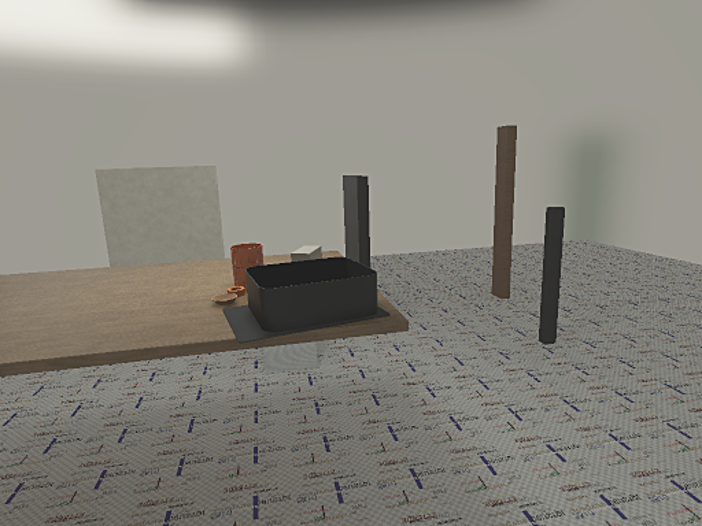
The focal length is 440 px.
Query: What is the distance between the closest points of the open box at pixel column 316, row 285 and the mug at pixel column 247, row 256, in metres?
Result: Approx. 0.160 m
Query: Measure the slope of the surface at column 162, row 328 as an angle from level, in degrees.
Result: Approx. 0°
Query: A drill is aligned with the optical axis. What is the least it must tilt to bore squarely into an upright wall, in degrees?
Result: Approx. 12°
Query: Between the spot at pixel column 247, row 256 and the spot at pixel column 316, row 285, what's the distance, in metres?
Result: Approx. 0.418 m
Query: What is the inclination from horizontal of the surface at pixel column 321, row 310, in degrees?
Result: Approx. 90°
